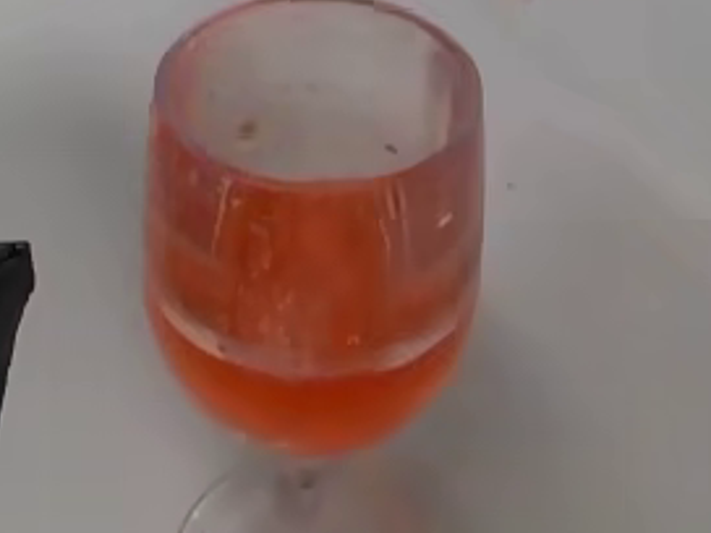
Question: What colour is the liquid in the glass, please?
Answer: The liquid in the glass is orange-red.

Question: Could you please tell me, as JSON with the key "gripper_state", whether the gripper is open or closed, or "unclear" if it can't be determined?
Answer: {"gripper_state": "unclear"}

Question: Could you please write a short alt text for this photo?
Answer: A stemmed glass seen from above on a pale surface, with a dark object at the left edge.

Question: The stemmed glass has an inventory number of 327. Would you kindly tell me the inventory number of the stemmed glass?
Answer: The inventory number of the stemmed glass is 327.

Question: Find the depth of the drink at (x=307, y=312). Reply in plain English.
Answer: Looks like 18.4 centimetres.

